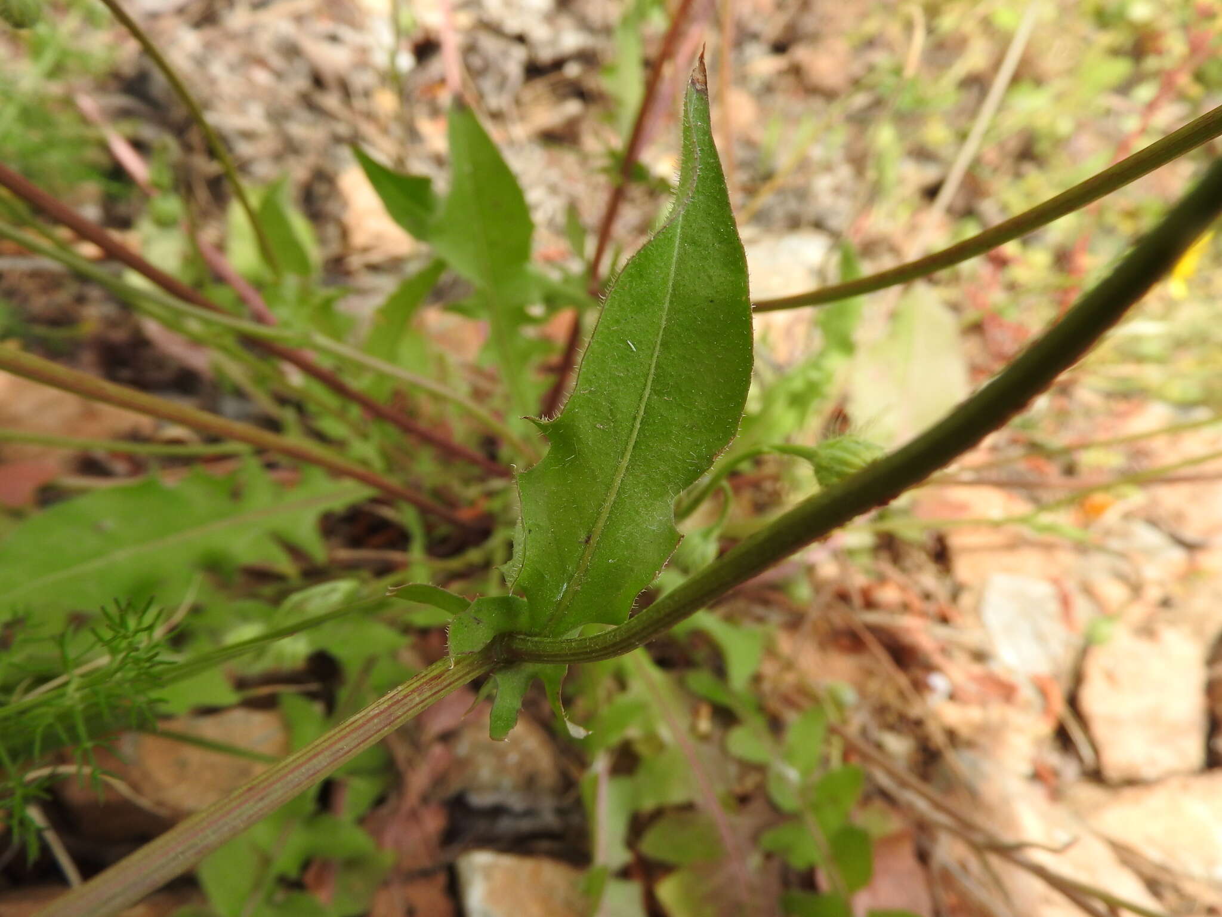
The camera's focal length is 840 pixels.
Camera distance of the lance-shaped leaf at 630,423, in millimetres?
Roughly 73 millimetres.
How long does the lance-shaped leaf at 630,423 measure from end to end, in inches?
Roughly 2.3 inches.
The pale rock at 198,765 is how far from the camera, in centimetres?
Roughly 13.4 centimetres.
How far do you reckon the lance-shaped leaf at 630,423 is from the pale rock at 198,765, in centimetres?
Roughly 10.5 centimetres.
